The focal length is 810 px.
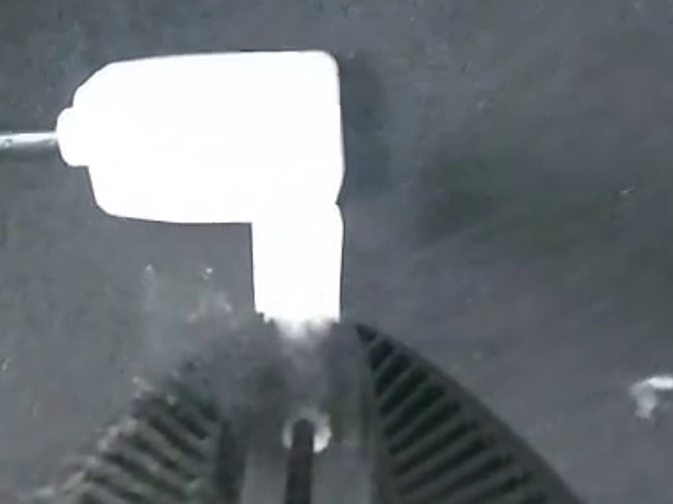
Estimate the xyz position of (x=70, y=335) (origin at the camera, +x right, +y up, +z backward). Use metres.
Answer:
(-0.066, -0.021, -0.203)

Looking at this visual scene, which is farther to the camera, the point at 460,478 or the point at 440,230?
the point at 440,230

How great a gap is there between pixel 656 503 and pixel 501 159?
109 mm

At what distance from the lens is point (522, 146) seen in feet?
0.547

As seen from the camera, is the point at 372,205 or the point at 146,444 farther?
the point at 372,205

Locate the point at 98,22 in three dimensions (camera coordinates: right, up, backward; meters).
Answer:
(-0.047, 0.046, -0.161)

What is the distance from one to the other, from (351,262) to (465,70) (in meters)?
0.051

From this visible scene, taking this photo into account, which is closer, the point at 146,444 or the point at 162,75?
the point at 146,444

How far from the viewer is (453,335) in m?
0.193

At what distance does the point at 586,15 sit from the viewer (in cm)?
15.2

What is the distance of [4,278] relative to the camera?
195 mm

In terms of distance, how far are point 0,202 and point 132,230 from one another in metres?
0.030

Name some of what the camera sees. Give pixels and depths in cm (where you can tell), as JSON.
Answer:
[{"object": "white outlet block", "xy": [212, 139], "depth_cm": 14.3}, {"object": "white plug", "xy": [298, 266]}]

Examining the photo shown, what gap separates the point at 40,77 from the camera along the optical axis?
0.168 m

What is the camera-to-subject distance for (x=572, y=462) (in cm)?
21.0

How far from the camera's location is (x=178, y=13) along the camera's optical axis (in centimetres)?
15.9

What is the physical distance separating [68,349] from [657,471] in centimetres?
15.3

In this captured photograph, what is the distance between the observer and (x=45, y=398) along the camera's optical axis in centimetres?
21.4
